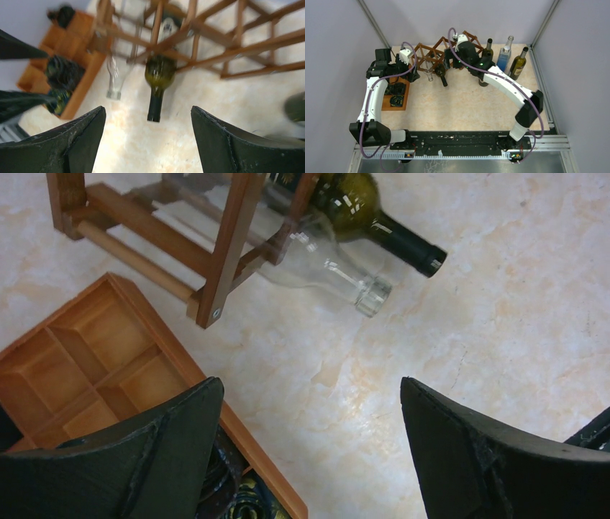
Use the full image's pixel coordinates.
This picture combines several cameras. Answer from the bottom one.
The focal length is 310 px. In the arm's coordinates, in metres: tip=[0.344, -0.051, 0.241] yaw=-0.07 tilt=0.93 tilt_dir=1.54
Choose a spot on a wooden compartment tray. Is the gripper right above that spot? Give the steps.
Wooden compartment tray: at (109, 347)
Going straight down, the gripper lands at: (318, 373)
Gap right in the picture ≈ -0.251 m
Gap up in the picture ≈ 0.031 m
Picture right, in the arm's axes = (cos(yaw), sin(yaw)) = (cos(-0.07), sin(-0.07)) = (0.998, -0.070)
Picture up, in the arm's axes = (-sin(yaw), cos(yaw)) = (0.070, 0.998)
Move = gap right × picture right + gap up × picture up = -0.251 × (0.998, -0.070) + 0.031 × (0.070, 0.998) = (-0.248, 0.049) m
Target = tip + move = (0.344, -0.051) + (-0.248, 0.049) = (0.096, -0.002) m
Distance to move = √((-0.248)² + 0.049²) = 0.253 m
Lined up (within 0.02 m)? 0.253 ≥ 0.02, so no
